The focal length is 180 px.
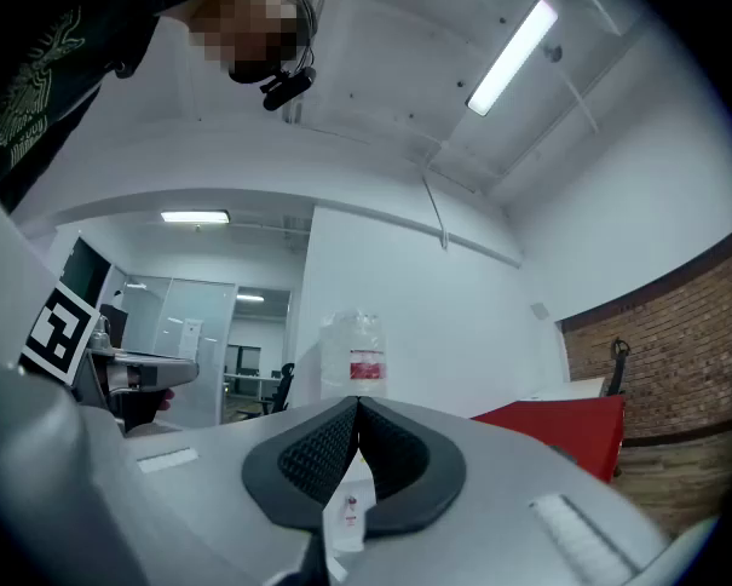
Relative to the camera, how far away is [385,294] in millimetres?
975

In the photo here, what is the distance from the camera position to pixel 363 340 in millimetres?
608

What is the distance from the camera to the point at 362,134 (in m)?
1.373

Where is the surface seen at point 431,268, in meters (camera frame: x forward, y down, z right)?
(1.159, -0.164, 0.428)

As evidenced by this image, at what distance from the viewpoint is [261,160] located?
97.3 cm

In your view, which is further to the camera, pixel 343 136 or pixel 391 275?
pixel 343 136

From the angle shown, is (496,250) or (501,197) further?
(501,197)

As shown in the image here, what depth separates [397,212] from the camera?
46.04 inches

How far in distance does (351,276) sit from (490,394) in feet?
3.932

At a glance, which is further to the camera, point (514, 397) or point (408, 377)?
point (514, 397)

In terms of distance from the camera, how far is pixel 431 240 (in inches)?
49.36

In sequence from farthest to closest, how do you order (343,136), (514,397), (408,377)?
1. (343,136)
2. (514,397)
3. (408,377)

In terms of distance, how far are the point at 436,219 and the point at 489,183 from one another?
1.160 m

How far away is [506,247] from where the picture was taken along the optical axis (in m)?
1.545

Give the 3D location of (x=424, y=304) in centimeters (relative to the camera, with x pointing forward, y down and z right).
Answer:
(104.2, 6.6, 34.0)

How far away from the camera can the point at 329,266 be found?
36.35 inches

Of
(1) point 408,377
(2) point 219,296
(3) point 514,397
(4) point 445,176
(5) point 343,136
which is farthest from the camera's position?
(2) point 219,296

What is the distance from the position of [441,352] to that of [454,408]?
34.6cm

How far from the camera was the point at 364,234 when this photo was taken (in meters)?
1.073

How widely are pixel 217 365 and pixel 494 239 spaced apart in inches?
132.22

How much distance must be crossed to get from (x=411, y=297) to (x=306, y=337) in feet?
2.004

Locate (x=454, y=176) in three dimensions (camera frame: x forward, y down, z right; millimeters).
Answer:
(1650, -1235, 931)

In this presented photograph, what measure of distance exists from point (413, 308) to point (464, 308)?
0.418 meters
